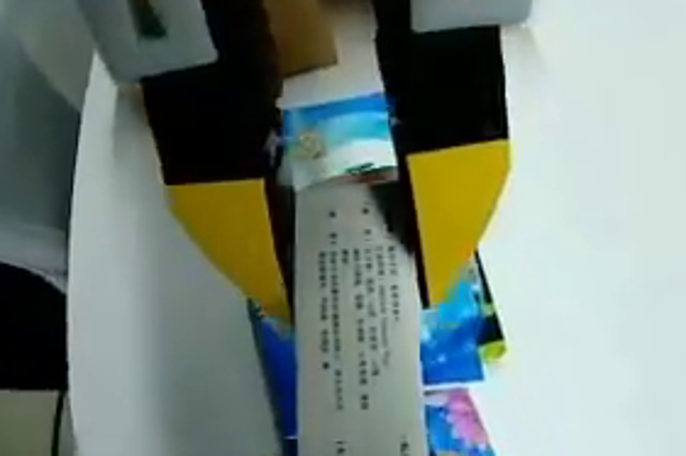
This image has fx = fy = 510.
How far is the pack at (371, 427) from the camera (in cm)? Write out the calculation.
Physical size: about 2.7 cm
Edges: (299, 430), (424, 425)
Size in the image = sqrt((424 - 299)^2 + (430 - 425)^2) = 125 px
Depth = focal length * physical size / size in the image = 510 * 2.7 / 125 = 11.0 cm
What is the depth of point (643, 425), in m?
0.24
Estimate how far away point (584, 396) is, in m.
0.25
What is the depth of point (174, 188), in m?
0.10
